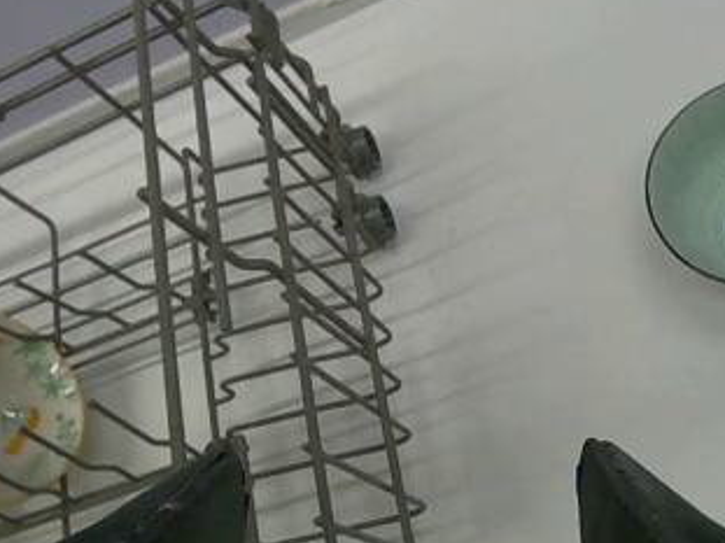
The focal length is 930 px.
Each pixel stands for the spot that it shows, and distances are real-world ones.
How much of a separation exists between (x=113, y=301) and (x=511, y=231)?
0.901ft

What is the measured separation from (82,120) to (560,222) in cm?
38.1

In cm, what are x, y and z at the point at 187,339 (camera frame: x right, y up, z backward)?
(-11.0, -4.4, -59.5)

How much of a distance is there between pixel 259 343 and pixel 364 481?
0.122 metres

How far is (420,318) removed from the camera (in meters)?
0.532

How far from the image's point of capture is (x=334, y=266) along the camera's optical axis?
0.565m

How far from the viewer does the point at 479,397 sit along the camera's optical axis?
0.497m

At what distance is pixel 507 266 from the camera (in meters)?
0.522

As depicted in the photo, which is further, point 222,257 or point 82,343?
point 82,343

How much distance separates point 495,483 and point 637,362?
9.8 cm

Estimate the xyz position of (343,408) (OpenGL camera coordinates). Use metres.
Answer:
(-0.010, -0.079, -0.525)

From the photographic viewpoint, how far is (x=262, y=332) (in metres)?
0.574

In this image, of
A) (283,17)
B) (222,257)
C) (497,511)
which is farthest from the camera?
(283,17)

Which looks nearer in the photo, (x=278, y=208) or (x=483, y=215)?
(x=278, y=208)

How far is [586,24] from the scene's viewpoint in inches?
22.22

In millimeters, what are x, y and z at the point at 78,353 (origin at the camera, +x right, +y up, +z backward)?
(-184, -54, -614)

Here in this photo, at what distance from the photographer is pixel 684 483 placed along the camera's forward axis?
1.421ft

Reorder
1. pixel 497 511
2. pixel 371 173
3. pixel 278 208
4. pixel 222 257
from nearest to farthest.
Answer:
pixel 222 257
pixel 278 208
pixel 497 511
pixel 371 173

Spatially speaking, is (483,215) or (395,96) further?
(395,96)

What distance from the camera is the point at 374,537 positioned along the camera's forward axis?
458 mm

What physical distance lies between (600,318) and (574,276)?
30 millimetres

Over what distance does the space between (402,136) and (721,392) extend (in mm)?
256

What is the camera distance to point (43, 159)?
2.362 ft
